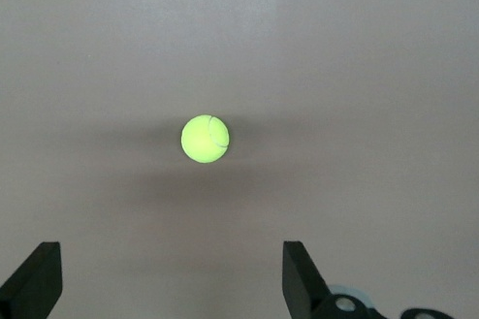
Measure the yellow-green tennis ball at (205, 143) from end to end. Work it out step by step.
Physical span ≈ 6.4 cm
Endpoints: (205, 114), (205, 162)
Span in the image = 162 − 114 = 48 px
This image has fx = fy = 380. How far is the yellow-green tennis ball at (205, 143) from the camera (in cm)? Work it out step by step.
Distance from the camera = focal length × physical span / span in the image = 380 × 6.4 / 48 = 50.7 cm
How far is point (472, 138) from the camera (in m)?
0.548
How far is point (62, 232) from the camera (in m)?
0.581
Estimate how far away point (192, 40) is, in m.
0.528
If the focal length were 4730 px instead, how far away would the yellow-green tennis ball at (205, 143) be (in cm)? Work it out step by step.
Distance from the camera = focal length × physical span / span in the image = 4730 × 6.4 / 48 = 630.7 cm
